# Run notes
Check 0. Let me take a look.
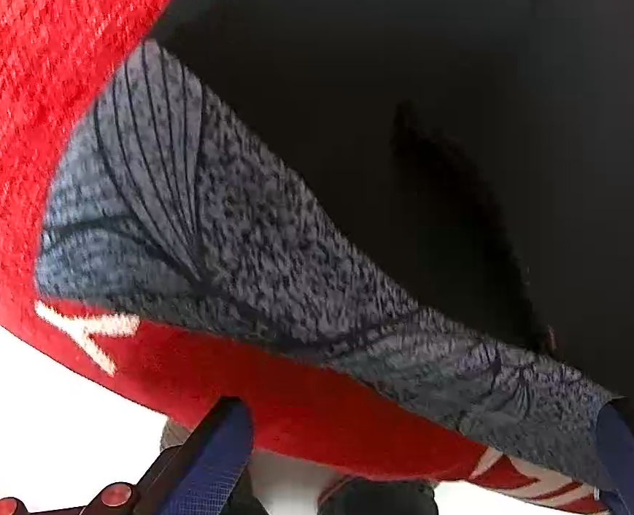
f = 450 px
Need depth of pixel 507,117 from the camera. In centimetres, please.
15.2 cm
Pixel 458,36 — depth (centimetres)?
14.2 cm
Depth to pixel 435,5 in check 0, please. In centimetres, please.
13.8 cm
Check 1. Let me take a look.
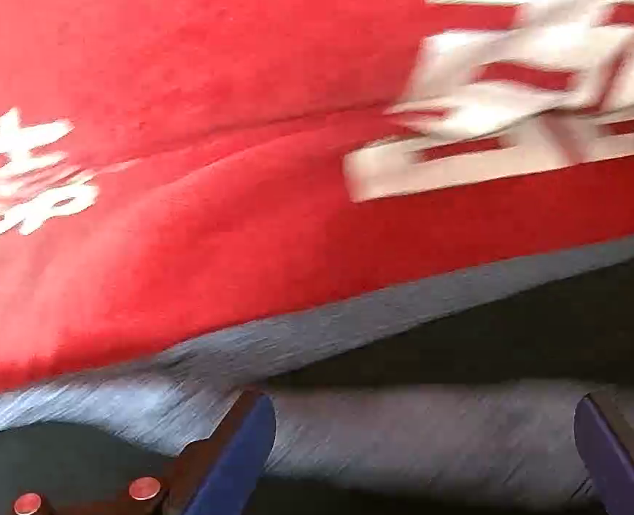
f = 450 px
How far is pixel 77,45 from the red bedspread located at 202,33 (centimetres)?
6.8 cm
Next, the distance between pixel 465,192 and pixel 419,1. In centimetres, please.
14.1 cm
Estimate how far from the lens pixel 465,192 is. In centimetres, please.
29.9 cm
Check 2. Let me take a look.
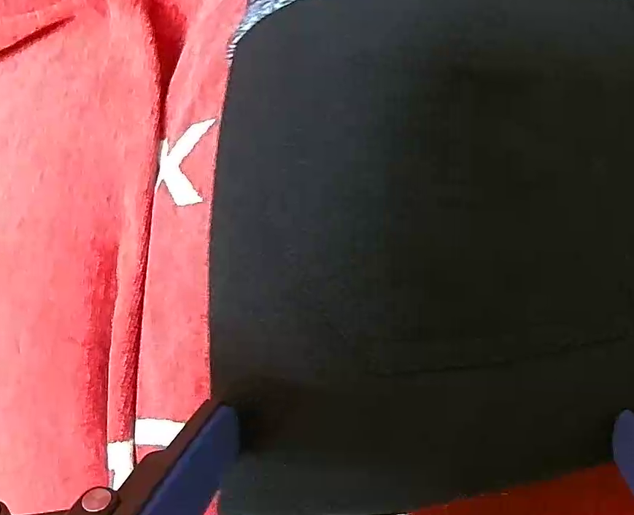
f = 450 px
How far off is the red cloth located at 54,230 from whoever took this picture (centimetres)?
24.9 cm
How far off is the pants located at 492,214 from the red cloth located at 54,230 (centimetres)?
25.3 cm
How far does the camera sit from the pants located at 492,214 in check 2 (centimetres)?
11.6 cm
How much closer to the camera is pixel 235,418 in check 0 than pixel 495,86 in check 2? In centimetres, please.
2.2 cm
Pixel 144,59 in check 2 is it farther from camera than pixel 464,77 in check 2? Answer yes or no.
Yes
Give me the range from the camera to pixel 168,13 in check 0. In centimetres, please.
10.4 cm
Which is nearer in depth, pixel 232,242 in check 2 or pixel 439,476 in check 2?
Pixel 439,476 in check 2
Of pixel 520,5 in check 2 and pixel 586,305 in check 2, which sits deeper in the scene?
Pixel 520,5 in check 2
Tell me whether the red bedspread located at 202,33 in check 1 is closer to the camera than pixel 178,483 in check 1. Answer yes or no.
No
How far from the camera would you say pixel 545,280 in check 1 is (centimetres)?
24.6 cm
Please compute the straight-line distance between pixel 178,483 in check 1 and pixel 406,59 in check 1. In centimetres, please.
22.9 cm
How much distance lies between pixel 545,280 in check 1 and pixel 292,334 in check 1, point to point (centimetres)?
15.2 cm
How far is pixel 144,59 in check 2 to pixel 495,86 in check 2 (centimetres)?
24.7 cm
